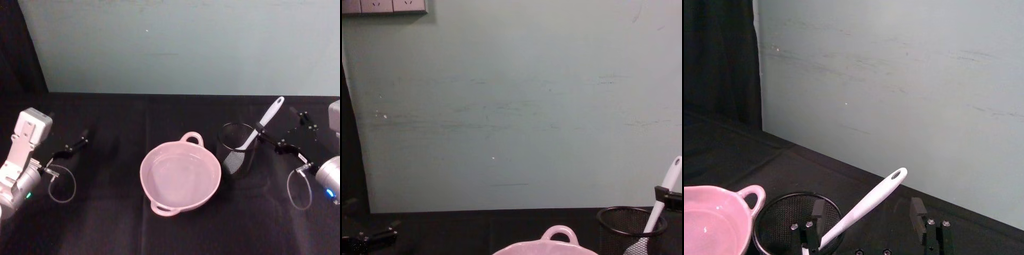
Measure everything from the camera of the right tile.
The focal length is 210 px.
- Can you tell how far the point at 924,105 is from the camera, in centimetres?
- Roughly 68.5 cm.
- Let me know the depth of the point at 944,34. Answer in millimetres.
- Roughly 601 mm.
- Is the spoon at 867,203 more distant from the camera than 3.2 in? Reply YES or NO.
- YES.
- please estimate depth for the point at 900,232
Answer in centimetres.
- Roughly 34.7 cm.
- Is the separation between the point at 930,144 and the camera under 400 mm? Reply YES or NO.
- NO.
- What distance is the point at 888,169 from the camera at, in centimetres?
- Roughly 81.5 cm.
